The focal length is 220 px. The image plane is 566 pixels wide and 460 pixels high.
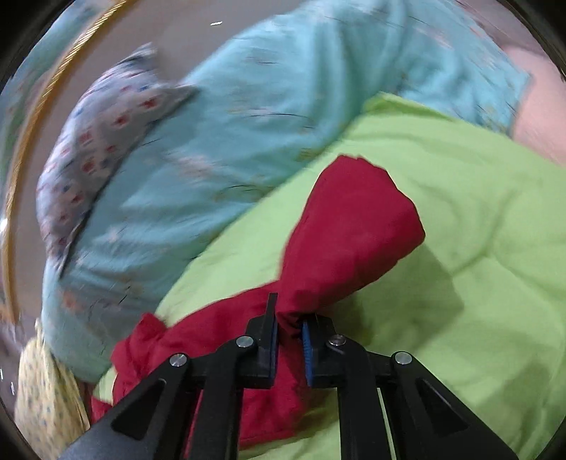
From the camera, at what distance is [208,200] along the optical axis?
15.52 inches

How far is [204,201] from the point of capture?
1.292 feet

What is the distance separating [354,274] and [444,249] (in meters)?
0.112

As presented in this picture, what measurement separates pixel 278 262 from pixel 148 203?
0.306 metres

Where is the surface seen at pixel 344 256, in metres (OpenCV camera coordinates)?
(0.025, 0.007, 0.092)

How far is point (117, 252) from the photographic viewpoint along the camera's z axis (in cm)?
38.1

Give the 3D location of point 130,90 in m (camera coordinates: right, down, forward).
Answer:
(-0.317, -0.308, 0.271)

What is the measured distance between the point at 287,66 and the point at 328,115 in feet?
0.435

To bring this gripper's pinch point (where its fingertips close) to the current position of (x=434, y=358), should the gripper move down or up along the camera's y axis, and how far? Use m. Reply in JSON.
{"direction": "down", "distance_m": 0.043}

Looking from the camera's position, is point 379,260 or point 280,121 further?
point 280,121

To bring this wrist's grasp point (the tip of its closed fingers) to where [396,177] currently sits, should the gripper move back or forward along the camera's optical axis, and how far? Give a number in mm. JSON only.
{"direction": "forward", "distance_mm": 94}

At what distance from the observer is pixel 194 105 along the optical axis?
0.340 meters

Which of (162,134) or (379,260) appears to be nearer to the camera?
(379,260)

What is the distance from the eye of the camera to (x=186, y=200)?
387mm

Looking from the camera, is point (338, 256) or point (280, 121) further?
point (280, 121)

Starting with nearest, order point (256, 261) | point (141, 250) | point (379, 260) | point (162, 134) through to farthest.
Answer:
1. point (379, 260)
2. point (256, 261)
3. point (162, 134)
4. point (141, 250)

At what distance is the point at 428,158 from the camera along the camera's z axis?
20.2 cm

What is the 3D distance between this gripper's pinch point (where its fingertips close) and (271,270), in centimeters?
15.3

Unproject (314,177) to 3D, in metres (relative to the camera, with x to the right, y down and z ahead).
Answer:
(0.046, -0.106, 0.345)

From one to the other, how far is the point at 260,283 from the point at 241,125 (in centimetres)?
28.8

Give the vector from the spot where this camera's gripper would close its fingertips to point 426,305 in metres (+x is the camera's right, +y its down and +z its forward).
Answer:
(0.104, 0.011, 0.004)

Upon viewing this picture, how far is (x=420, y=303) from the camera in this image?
5.42 inches

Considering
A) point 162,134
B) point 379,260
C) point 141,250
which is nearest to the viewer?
point 379,260

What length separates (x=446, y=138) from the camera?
0.635 ft

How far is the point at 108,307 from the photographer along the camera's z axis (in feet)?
1.366

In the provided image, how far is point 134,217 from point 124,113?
223 millimetres

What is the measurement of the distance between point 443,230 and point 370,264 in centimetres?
11.6
